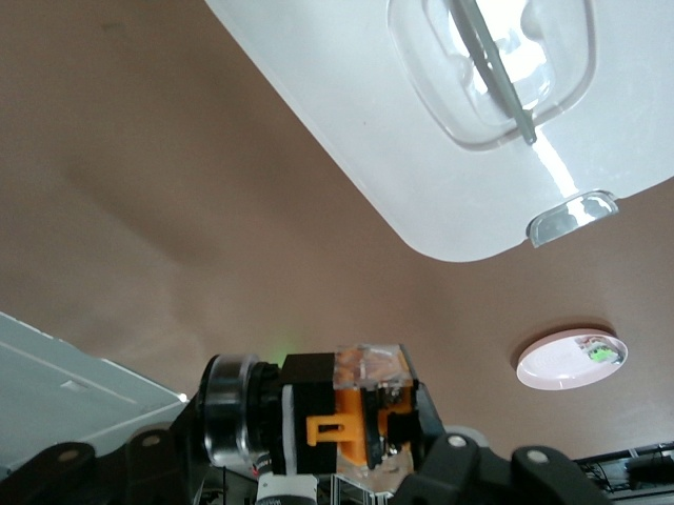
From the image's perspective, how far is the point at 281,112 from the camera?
41.1 centimetres

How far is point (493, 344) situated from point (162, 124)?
597 mm

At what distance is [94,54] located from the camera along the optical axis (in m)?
0.38

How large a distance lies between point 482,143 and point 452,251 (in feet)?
0.32

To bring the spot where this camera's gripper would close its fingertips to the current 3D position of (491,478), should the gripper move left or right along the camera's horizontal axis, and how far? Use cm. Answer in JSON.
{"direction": "right", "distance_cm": 4.9}

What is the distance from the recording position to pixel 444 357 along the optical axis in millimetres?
726

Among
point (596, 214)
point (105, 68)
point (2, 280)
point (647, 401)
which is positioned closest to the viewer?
point (596, 214)

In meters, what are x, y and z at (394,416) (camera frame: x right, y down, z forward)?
(0.016, 0.048, 0.123)

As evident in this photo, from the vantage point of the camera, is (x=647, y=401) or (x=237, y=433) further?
(x=647, y=401)

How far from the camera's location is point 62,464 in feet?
0.32

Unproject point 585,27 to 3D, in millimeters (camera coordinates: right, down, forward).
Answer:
(134, -126, 221)

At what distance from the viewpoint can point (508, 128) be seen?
265mm

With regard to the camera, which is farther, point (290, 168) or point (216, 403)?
point (290, 168)

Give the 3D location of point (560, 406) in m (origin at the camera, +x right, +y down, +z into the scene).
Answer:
(0.469, 0.319, 0.862)

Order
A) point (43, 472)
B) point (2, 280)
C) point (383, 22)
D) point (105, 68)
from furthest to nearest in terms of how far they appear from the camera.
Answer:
point (2, 280) → point (105, 68) → point (383, 22) → point (43, 472)

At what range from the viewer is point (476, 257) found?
0.34 metres

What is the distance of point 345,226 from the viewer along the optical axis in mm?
514

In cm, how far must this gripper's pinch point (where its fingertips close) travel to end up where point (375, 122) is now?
17.9

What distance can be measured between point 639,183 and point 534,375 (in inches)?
21.88

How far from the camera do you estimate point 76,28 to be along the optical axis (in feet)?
1.18

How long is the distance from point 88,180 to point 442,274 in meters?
0.46

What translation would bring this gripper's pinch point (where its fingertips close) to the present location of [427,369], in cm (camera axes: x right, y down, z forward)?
(17.1, 14.7, 59.2)

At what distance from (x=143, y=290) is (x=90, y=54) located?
336mm

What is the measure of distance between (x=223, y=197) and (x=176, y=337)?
1.054ft

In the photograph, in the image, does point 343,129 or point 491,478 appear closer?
point 491,478

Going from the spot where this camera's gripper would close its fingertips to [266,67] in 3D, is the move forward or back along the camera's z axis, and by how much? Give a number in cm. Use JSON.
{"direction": "forward", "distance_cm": 7.1}

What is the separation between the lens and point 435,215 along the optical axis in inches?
12.25
